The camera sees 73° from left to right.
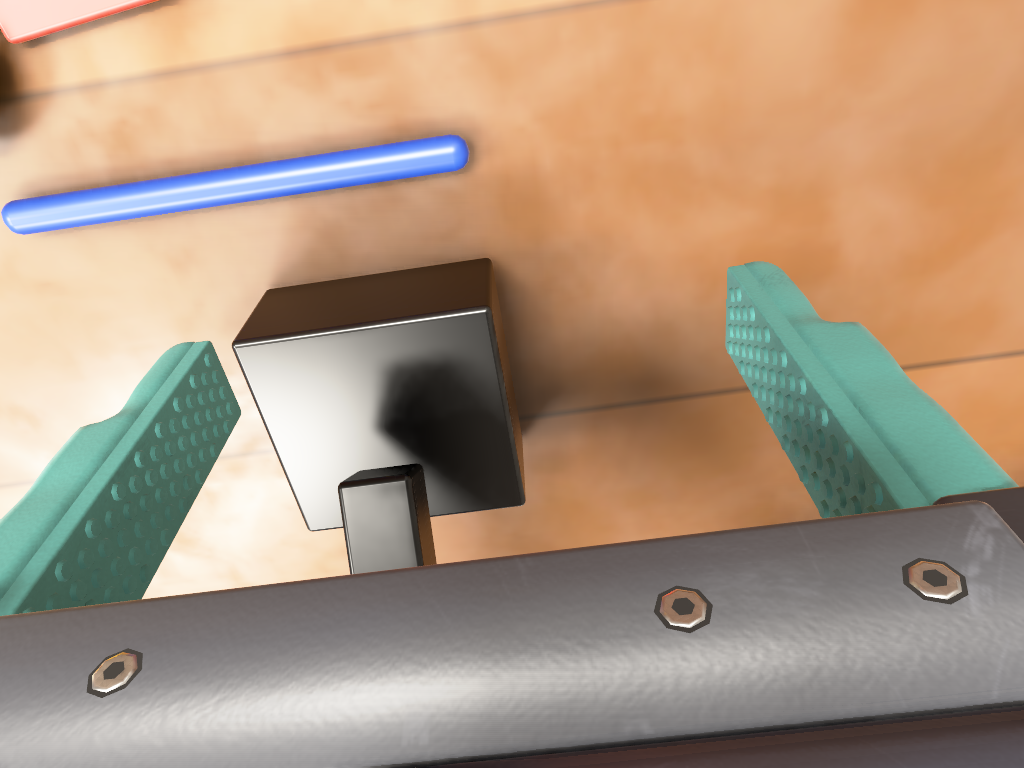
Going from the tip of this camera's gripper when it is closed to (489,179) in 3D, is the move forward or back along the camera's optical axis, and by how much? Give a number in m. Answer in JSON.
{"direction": "forward", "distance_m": 0.070}

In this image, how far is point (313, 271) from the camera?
0.782ft

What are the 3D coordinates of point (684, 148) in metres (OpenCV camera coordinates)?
(0.055, -0.075, 0.219)

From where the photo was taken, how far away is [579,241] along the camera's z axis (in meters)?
0.235

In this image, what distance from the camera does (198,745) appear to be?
5.4cm

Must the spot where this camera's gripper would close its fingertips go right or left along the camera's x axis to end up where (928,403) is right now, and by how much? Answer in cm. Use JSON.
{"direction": "right", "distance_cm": 6.7}

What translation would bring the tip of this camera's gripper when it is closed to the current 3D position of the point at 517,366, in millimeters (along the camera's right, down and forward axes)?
(11, 2, 108)

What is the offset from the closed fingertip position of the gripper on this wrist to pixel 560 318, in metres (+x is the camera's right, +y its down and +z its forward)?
(0.027, -0.015, 0.098)

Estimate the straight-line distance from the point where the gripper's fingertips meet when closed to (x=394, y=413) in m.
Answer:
0.078

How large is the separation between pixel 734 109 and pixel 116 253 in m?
0.207

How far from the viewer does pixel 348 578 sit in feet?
0.220

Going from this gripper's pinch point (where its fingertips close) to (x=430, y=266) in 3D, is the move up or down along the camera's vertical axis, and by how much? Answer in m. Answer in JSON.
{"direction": "up", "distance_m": 0.031}

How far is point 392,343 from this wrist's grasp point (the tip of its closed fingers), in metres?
0.063

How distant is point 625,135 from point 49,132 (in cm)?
17.7

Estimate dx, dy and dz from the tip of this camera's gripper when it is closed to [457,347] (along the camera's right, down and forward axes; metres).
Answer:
(-0.008, -0.002, 0.058)

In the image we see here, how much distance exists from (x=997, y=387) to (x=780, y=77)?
0.515ft

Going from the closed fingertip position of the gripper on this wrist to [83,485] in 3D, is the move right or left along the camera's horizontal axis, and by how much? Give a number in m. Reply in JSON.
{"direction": "left", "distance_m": 0.059}

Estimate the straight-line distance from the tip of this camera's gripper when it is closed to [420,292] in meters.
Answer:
0.072

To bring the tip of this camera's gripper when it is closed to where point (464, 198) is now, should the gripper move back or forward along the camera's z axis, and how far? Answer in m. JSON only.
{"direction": "forward", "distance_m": 0.074}

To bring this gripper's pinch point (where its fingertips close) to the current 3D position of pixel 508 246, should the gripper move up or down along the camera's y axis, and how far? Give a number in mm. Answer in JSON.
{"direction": "up", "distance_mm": 38}
